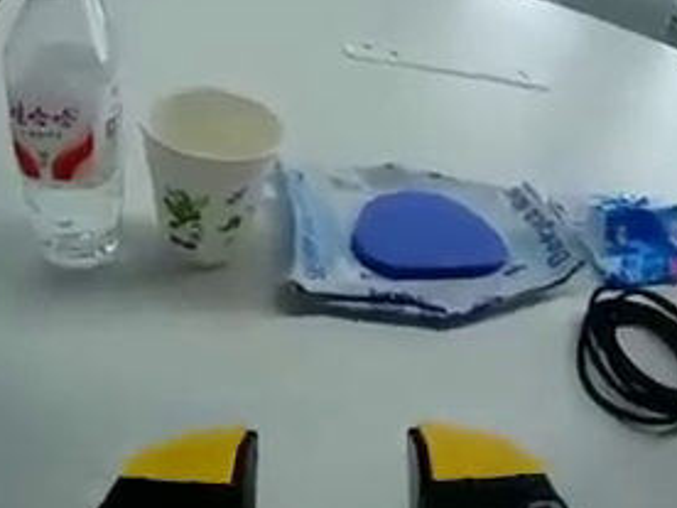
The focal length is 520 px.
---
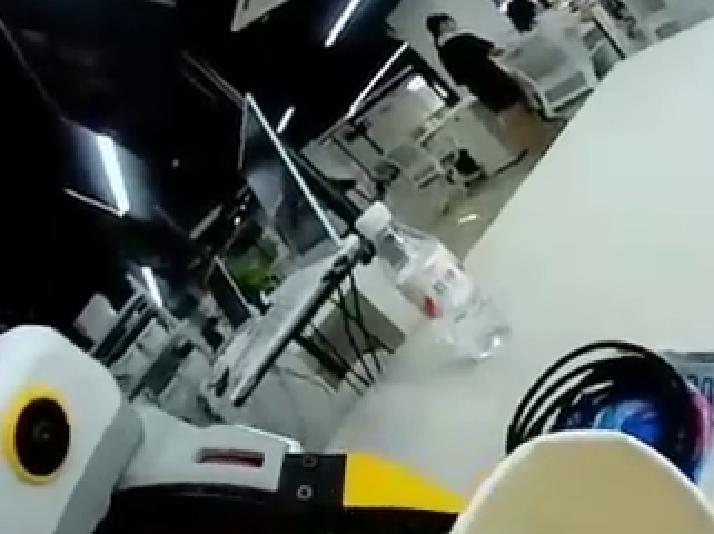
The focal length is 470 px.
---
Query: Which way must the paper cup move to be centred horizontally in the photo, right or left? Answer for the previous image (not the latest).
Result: right
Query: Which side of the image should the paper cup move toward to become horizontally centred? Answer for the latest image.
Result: left
